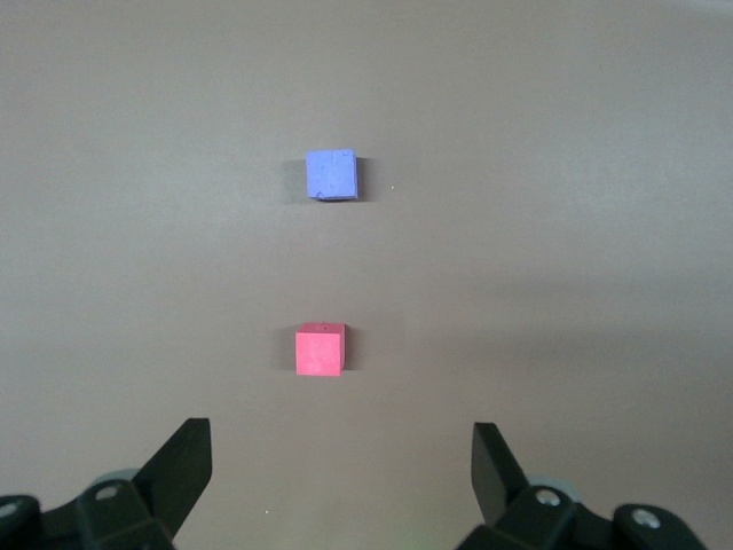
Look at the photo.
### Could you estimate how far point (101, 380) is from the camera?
67.2 cm

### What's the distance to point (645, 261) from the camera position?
62.0 cm

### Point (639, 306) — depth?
62.8 cm

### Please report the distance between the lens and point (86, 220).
64.3 cm

